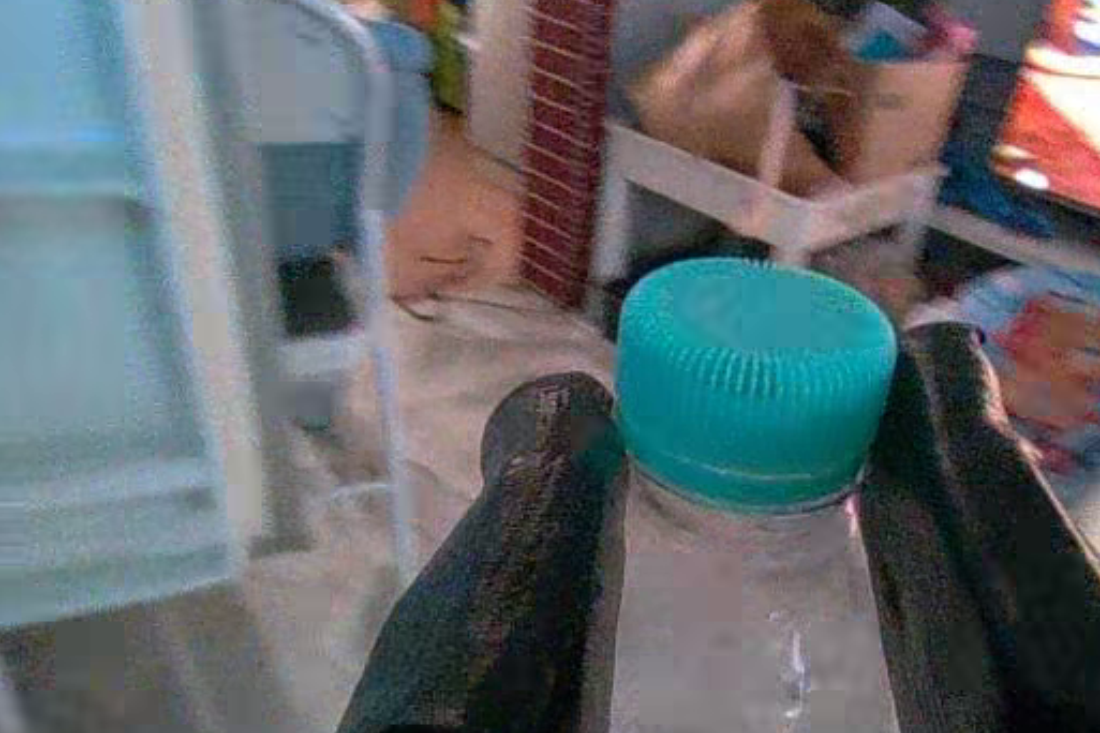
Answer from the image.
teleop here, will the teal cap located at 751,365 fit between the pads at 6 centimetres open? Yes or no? Yes.
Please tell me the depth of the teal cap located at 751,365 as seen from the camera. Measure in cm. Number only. 8.1
